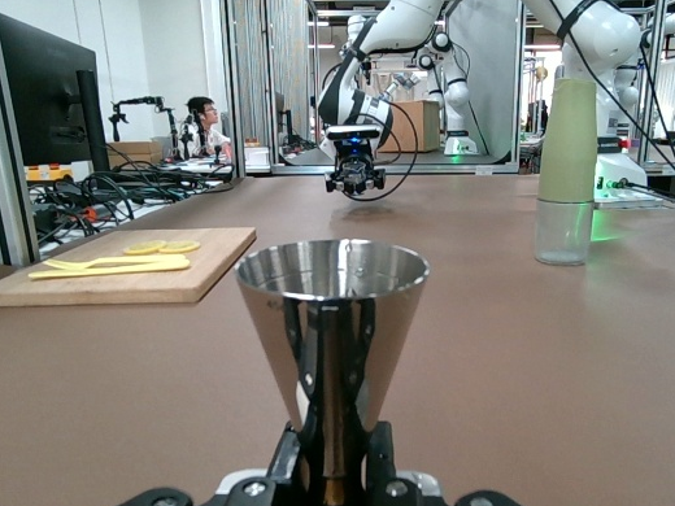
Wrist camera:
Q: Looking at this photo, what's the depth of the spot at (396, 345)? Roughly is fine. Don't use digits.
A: Twelve centimetres.
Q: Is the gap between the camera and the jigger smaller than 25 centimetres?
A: Yes.
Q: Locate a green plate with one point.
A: Not in view.
